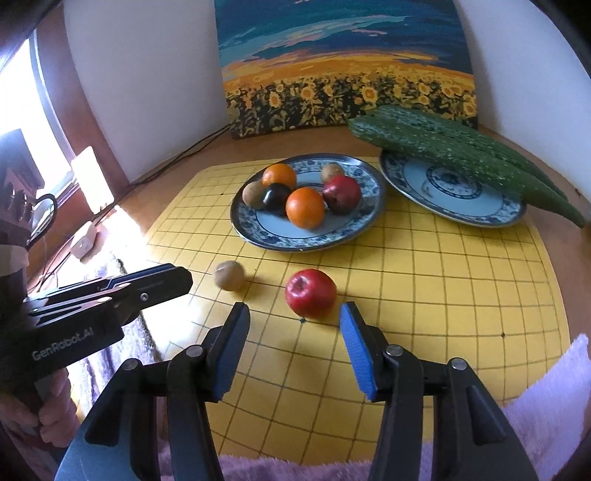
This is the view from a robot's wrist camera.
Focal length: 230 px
Prompt: Picture-wise, does getting the sunflower painting to the blue-patterned plate near (267, 231) require moving it down or up?
A. down B. up
Response: A

Prompt: If the blue-patterned plate near (267, 231) had to go to where the red apple near (310, 293) is, what would the move be in the camera's left/right, up/down and forward/back directions?
A. left 3.2 cm; up 3.9 cm; back 7.4 cm B. left 3.2 cm; down 3.9 cm; back 7.4 cm C. right 3.2 cm; down 3.9 cm; back 7.4 cm D. right 3.2 cm; up 3.9 cm; back 7.4 cm
Response: C

Prompt: With respect to the camera, is the blue-patterned plate near (267, 231) moved farther or closer when it's brought to the sunflower painting?
A. closer B. farther
Response: B

Prompt: Does the red apple measure under 4 cm across?
A. Yes B. No
Response: A

